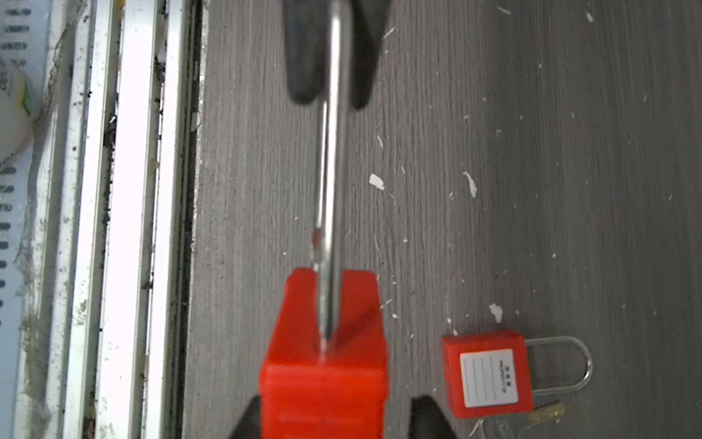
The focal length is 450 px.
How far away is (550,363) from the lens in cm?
28.7

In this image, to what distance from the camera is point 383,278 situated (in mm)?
287

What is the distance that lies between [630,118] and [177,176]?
0.297 meters

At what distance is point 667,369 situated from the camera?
287mm

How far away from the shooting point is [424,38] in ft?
0.946

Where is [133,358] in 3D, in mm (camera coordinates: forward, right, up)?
(285, -133, -77)

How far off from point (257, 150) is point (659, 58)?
27.3 centimetres

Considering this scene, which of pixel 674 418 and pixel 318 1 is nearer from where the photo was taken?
pixel 318 1

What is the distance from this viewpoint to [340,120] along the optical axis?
0.071 m

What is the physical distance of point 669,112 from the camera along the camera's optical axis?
0.946 ft

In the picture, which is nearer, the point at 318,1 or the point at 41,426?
the point at 318,1

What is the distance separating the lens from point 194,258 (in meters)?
0.288

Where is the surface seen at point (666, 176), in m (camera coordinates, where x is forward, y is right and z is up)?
(0.288, 0.203, 0.027)

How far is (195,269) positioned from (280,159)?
0.274ft

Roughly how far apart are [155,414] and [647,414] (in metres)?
0.297

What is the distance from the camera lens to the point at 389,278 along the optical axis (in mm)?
287

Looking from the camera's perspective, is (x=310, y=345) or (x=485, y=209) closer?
(x=310, y=345)

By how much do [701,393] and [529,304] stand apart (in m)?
0.114

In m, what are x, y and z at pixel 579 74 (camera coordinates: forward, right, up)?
(0.288, 0.151, 0.090)

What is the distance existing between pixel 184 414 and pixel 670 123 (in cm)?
35.3

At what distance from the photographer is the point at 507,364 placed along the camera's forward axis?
0.266 metres
